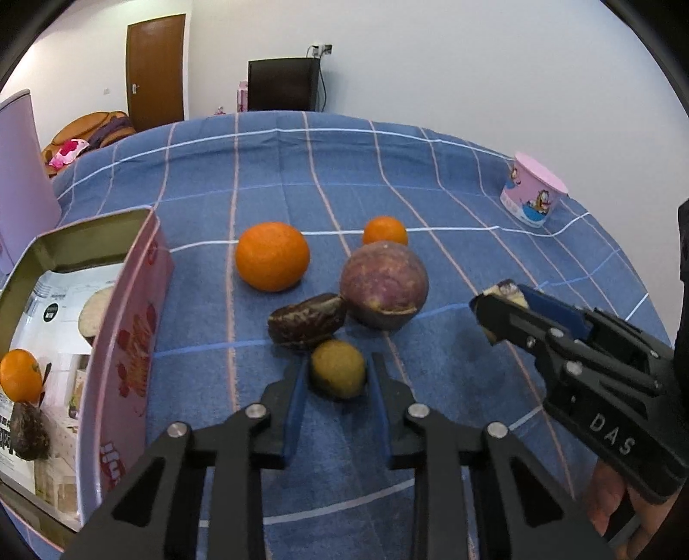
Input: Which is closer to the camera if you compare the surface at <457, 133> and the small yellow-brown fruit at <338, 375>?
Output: Closer: the small yellow-brown fruit at <338, 375>
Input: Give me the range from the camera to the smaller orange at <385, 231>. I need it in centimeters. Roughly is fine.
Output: Maybe 18 centimeters.
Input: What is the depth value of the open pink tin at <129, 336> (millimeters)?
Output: It's roughly 97 millimeters from the lens.
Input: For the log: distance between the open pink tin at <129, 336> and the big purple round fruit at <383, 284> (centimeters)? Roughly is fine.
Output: 13 centimeters or so.
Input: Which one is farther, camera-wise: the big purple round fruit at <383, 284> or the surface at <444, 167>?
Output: The farther one is the surface at <444, 167>.
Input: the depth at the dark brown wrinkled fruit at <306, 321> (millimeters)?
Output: I'd say 117 millimeters.
